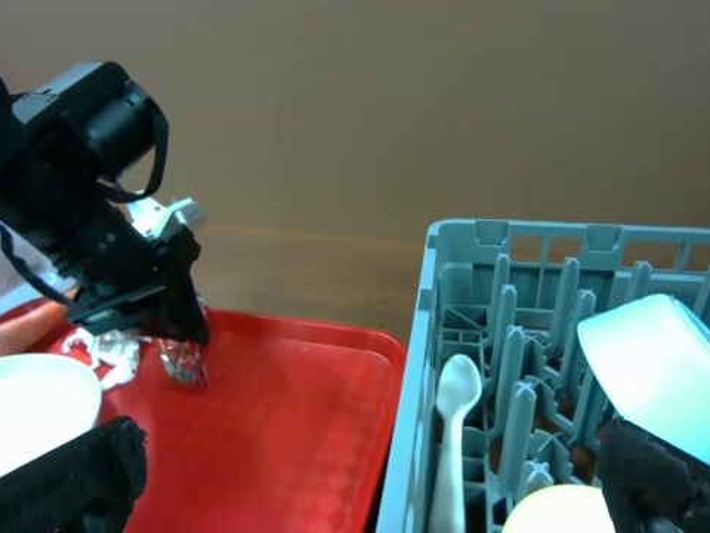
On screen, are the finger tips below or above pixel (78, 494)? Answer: Above
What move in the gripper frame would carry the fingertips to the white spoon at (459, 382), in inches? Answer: 2.3 to the right, 5.5 down, 7.7 forward
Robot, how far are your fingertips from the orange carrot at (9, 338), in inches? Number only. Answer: 17.6
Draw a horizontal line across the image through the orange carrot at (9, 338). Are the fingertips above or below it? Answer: Below
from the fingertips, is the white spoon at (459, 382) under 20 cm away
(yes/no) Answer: No
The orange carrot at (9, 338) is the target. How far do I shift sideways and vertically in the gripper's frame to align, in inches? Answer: 12.4 to the left, 6.2 down
